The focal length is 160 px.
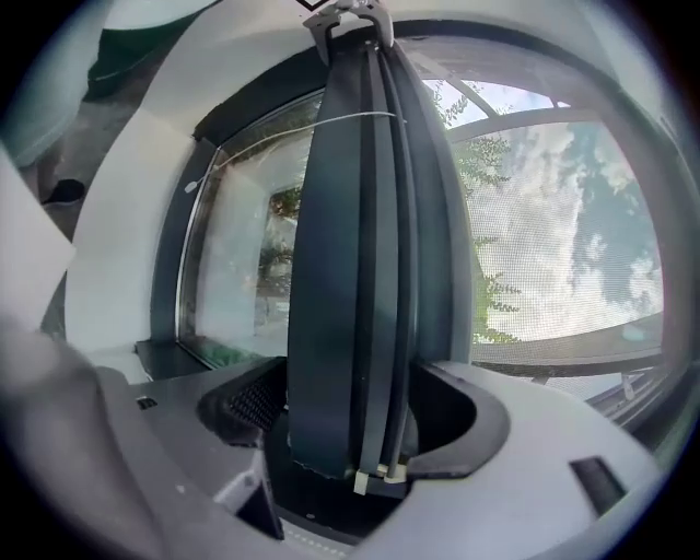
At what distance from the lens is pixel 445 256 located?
9.5 cm

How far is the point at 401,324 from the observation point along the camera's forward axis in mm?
93

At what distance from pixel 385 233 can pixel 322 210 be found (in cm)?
5.8

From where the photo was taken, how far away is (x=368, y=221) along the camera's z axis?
0.376ft

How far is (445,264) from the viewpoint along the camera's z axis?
9.4cm

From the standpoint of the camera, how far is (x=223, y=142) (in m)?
0.424

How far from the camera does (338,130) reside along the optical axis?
0.410 feet

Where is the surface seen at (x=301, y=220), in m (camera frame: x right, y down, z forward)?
(-0.042, -0.051, 0.140)

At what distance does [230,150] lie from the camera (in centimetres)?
45.0

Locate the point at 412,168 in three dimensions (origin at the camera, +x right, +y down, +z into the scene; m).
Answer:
(0.046, -0.079, 0.103)

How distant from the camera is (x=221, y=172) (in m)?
0.457

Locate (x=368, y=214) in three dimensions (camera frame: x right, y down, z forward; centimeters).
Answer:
(1.4, -4.6, 11.5)

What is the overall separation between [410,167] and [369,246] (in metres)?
0.066

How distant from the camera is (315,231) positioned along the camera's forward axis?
13.0 centimetres
